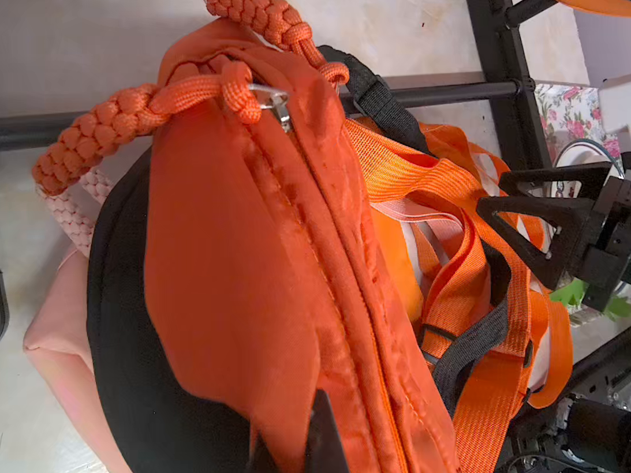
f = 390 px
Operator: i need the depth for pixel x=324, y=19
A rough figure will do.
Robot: 0.37 m
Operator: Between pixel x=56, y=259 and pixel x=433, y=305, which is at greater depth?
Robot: pixel x=433, y=305
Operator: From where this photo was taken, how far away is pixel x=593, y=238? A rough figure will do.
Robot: 0.28 m
